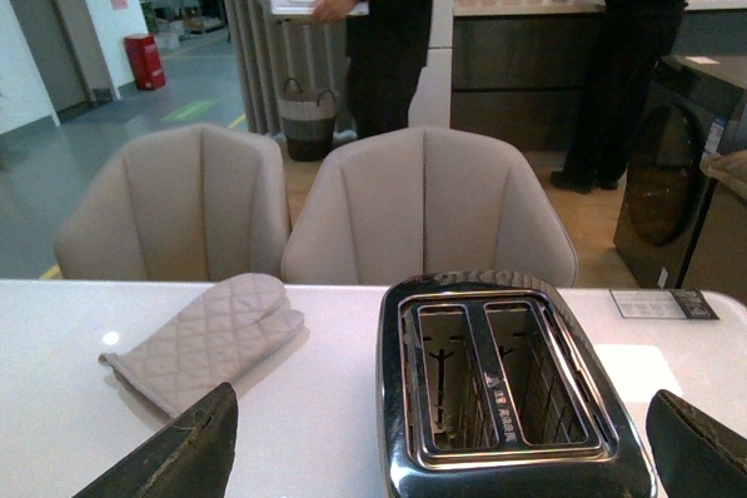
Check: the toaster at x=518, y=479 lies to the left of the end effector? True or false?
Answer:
False.
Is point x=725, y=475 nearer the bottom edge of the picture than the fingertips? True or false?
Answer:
True.
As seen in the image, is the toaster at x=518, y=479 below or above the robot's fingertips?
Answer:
Below.
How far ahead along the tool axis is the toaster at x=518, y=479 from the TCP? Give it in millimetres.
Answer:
Roughly 105 mm.
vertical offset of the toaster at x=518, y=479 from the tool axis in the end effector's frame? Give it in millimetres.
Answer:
151 mm down.
